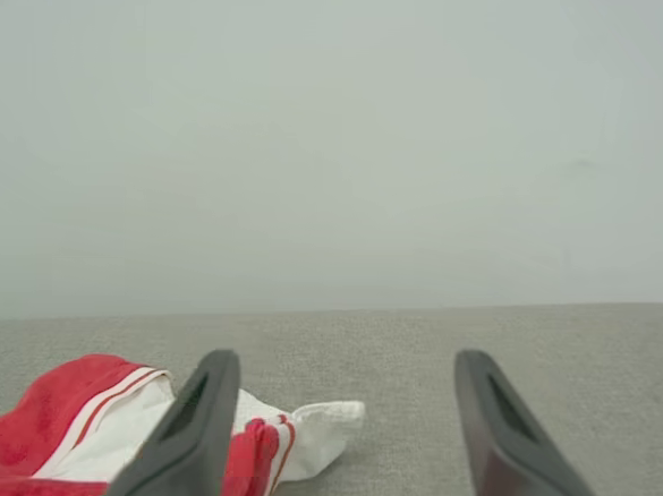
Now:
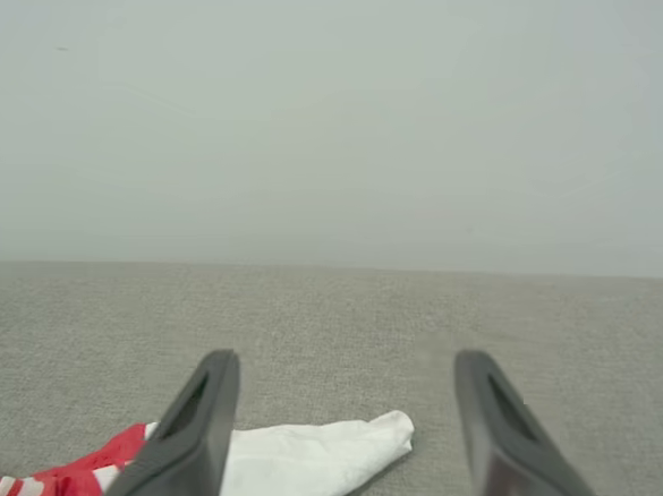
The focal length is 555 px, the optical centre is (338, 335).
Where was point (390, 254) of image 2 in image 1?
[281, 295]
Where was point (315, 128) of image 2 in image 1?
[194, 174]
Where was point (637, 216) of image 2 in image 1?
[511, 246]
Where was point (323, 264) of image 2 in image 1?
[215, 308]
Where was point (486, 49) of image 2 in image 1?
[353, 94]
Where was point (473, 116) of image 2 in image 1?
[347, 158]
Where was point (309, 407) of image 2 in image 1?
hidden
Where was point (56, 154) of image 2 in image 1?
out of view
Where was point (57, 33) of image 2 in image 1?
out of view
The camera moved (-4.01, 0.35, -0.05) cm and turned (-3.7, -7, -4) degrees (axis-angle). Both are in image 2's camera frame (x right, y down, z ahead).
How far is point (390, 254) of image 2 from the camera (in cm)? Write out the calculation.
Match in image 1: (281, 295)
Lens distortion: small
Corrected for the turn = (281, 295) rotated by (3.7, 7, 4) degrees = (353, 257)
Shift in x = 353 − 390 = -37 px
Pixels from centre = 353 − 338 = 15 px
Depth = (focal length × move right − pixels from centre × move ahead) / shift = (555 × (-4.01) − 15 × (-0.05)) / (-37) = (-2225.55 − (-0.75)) / (-37) = -2224.8 / (-37) = 60.1 cm
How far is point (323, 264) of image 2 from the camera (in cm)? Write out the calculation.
Match in image 1: (215, 308)
Lens distortion: small
Corrected for the turn = (215, 308) rotated by (3.7, 7, 4) degrees = (287, 267)
Shift in x = 287 − 323 = -36 px
Pixels from centre = 287 − 338 = -51 px
Depth = (focal length × move right − pixels from centre × move ahead) / shift = (555 × (-4.01) − (-51) × (-0.05)) / (-36) = (-2225.55 − 2.55) / (-36) = -2228.1 / (-36) = 61.9 cm
